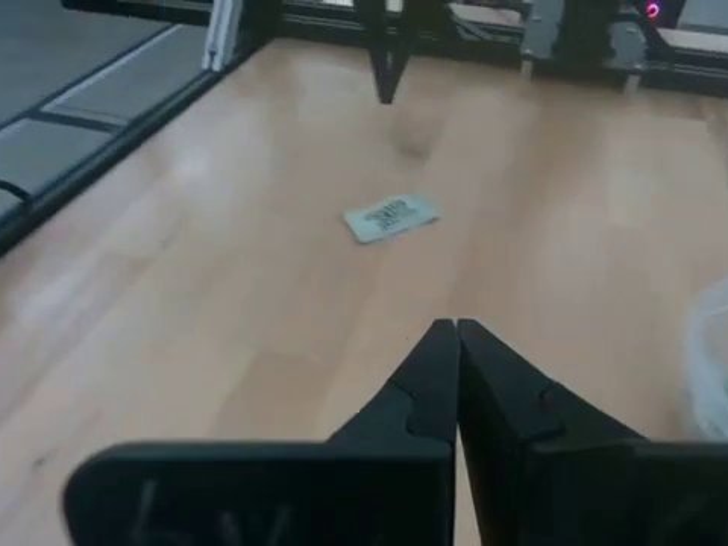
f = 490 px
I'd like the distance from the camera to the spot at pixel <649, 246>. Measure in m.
About 0.316 m.
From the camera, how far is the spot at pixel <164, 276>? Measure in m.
About 0.314 m.
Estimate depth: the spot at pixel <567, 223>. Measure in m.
About 0.336 m.
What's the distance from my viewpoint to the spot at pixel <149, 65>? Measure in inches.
About 105.4 in.
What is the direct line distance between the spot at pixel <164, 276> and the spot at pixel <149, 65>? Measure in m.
About 2.786 m.
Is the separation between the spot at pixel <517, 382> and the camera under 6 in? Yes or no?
Yes.
